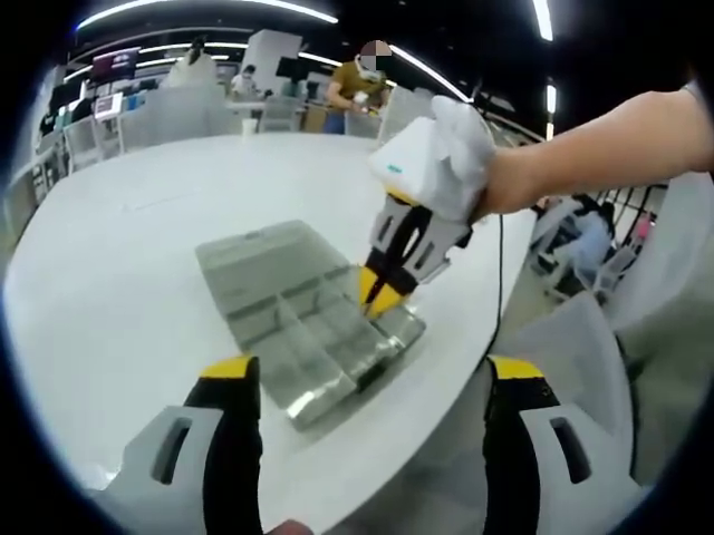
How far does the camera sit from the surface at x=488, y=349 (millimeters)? 303mm
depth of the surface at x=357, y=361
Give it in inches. 9.2in
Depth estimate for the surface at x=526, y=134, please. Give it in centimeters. 350.6cm
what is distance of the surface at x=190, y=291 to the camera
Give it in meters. 0.231m
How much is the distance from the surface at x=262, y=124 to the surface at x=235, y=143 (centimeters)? 208.2cm
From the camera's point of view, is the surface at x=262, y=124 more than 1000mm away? yes
